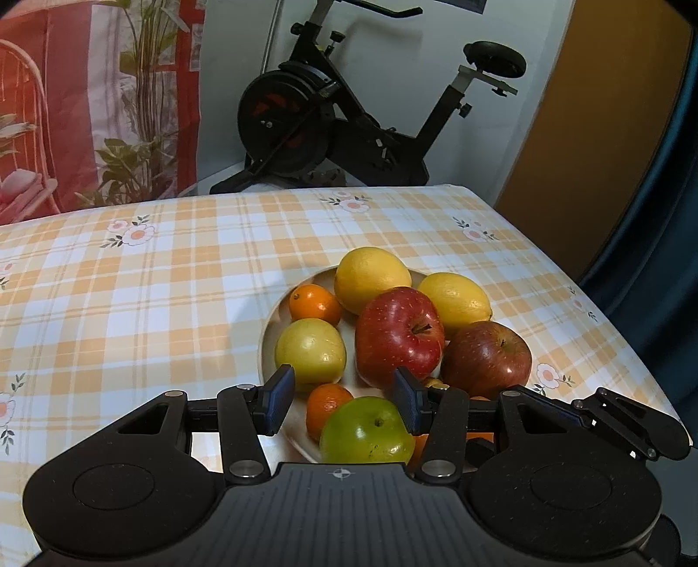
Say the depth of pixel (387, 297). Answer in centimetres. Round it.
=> 20 centimetres
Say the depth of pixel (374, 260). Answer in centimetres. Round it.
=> 24 centimetres
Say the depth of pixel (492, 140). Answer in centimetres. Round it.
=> 110 centimetres
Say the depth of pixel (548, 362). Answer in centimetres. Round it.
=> 27 centimetres
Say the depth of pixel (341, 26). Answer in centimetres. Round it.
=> 105 centimetres
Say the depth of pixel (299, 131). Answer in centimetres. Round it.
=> 115 centimetres
